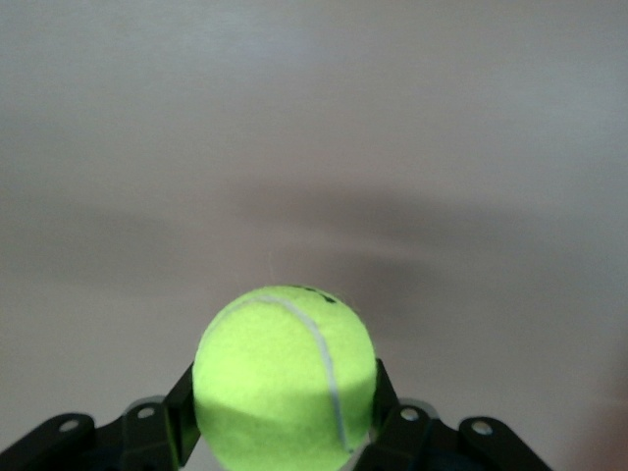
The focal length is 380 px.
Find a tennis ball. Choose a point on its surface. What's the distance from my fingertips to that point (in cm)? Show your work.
Where the fingertips would meet: pixel (291, 375), depth ~ 16.4 cm
Tennis ball: pixel (285, 368), depth ~ 12.8 cm
Forward = object depth - fingertip depth = 12.8 - 16.4 = -3.6 cm
Right of the fingertips ~ 0.0 cm
Down from the fingertips ~ -1.5 cm
Total distance = sqrt(forward**2 + right**2 + down**2) = sqrt((-3.6)**2 + 0.0**2 + (-1.5)**2) = 3.9 cm
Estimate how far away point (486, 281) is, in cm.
31.6
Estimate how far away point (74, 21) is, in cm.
24.5
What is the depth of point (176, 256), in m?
0.297
